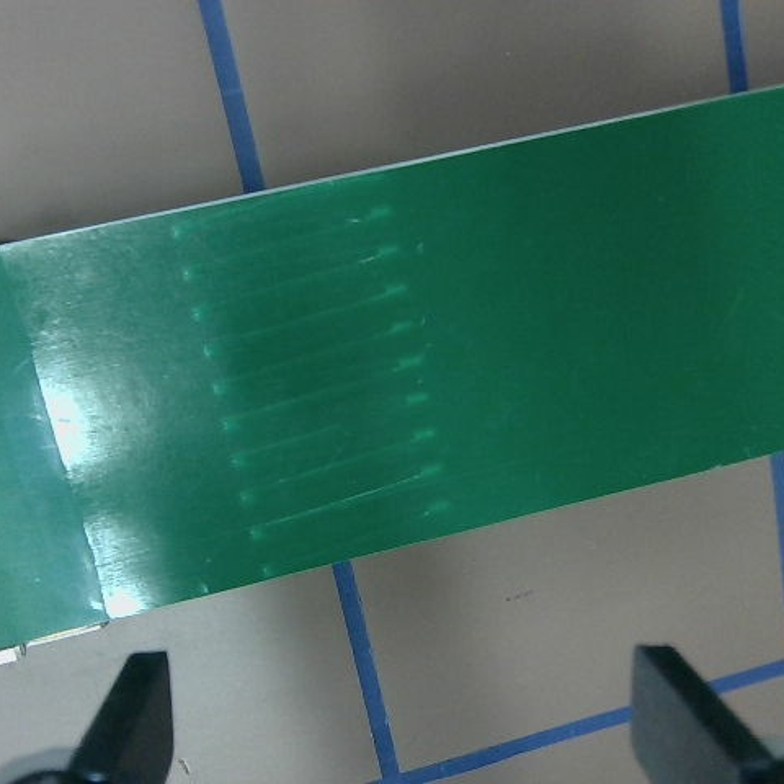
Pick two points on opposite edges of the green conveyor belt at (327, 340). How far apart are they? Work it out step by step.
Actual size ~ 14.8 cm
Endpoints: (294, 188), (374, 551)
Size in pixels = sqrt((374 - 294)**2 + (551 - 188)**2) = 372 px
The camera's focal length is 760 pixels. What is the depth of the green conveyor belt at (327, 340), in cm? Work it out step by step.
Distance = focal length * actual size / size in pixels = 760 * 14.8 / 372 = 30.2 cm
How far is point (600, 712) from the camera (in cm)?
41.8
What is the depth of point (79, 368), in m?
0.285
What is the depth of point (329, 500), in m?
0.303
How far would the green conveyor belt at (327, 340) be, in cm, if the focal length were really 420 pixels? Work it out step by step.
Distance = focal length * actual size / size in pixels = 420 * 14.8 / 372 = 16.7 cm
